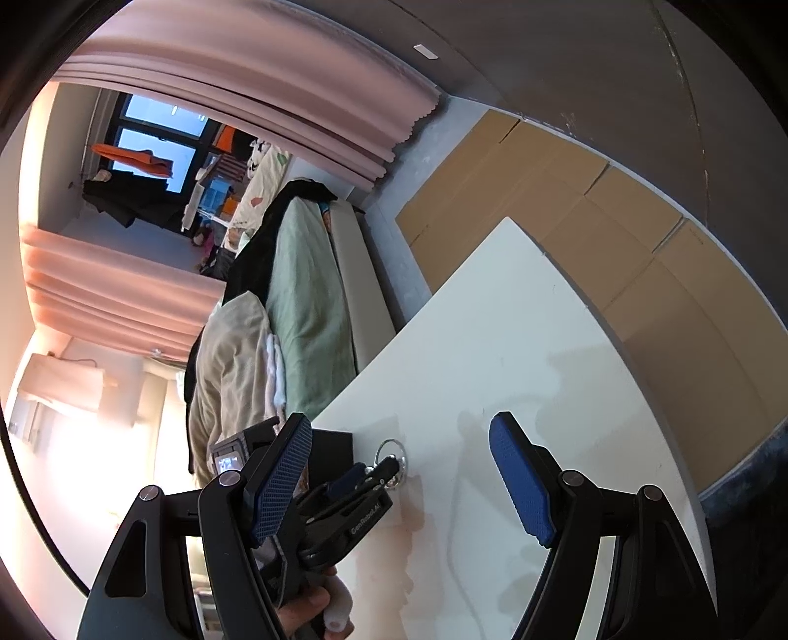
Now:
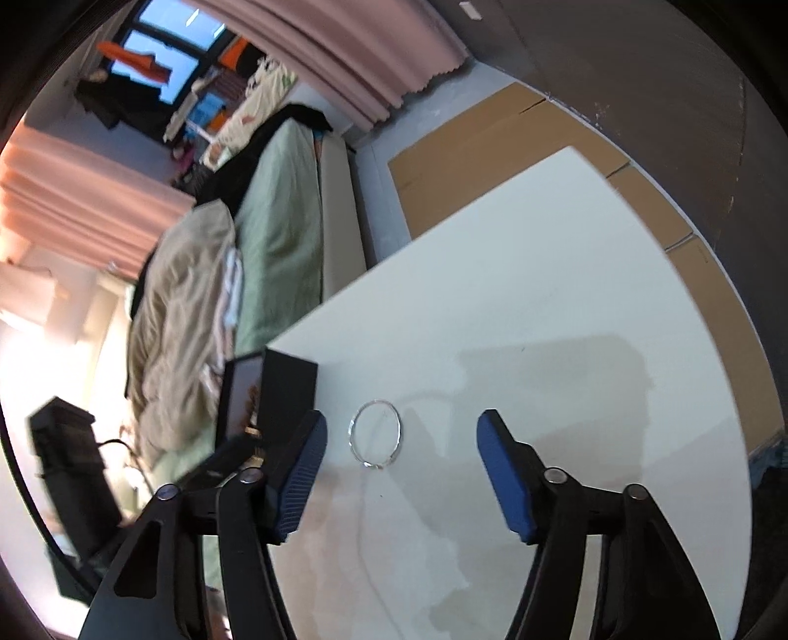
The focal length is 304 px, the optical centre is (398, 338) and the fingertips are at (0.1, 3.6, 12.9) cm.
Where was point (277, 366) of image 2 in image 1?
[320, 440]
